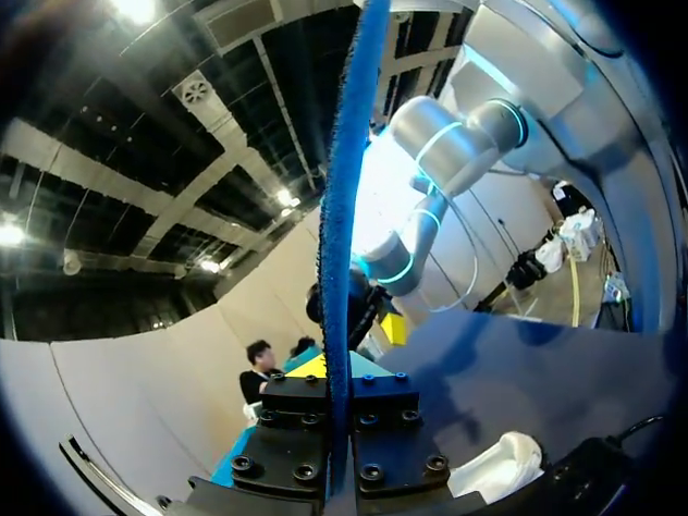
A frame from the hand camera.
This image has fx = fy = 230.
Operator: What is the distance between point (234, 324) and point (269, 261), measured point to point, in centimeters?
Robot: 94.7
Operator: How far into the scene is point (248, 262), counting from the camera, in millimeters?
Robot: 6344
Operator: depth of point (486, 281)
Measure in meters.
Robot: 2.080
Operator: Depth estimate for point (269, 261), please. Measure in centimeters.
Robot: 245.4
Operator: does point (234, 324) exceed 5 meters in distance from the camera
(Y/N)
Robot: N
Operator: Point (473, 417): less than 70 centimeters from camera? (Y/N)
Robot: Y
